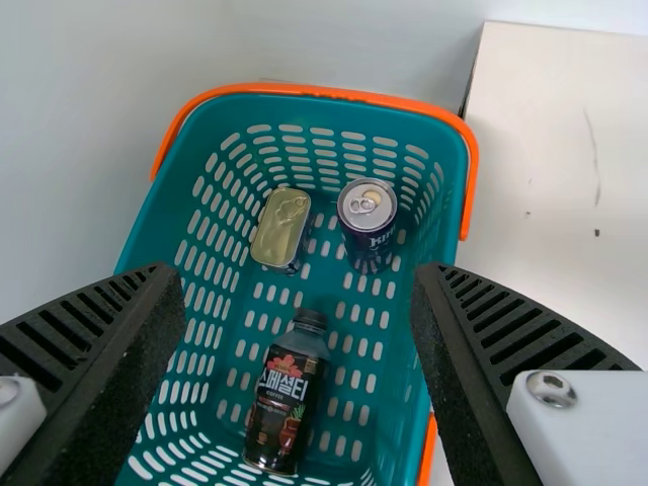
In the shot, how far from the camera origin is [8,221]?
337 millimetres

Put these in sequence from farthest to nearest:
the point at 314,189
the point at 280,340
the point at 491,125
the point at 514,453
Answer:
1. the point at 314,189
2. the point at 280,340
3. the point at 491,125
4. the point at 514,453

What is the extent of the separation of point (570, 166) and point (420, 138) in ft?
0.47

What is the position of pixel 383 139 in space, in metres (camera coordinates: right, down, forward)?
(0.061, -0.100, 0.405)

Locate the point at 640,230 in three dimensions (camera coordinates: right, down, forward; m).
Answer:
(0.274, -0.006, 0.339)

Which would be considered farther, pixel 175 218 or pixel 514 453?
pixel 175 218

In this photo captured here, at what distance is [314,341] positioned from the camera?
0.43m

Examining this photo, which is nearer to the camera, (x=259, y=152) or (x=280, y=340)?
(x=280, y=340)

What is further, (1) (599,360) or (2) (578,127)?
(2) (578,127)

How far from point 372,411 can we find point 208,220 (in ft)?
0.93

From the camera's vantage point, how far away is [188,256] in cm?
40.0

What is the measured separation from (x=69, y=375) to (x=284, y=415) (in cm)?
35.4

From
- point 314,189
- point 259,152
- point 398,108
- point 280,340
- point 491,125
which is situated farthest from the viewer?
point 314,189

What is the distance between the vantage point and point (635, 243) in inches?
13.22

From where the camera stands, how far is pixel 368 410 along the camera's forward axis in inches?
17.68

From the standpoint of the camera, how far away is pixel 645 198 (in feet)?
1.14

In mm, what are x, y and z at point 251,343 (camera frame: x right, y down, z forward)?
(-90, 133, 491)

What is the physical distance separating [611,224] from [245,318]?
0.40 m

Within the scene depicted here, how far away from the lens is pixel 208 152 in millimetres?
406

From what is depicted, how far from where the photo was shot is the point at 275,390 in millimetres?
402

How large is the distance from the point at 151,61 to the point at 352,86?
28.2 centimetres

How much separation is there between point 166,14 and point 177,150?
0.593ft

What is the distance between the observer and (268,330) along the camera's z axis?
0.49m
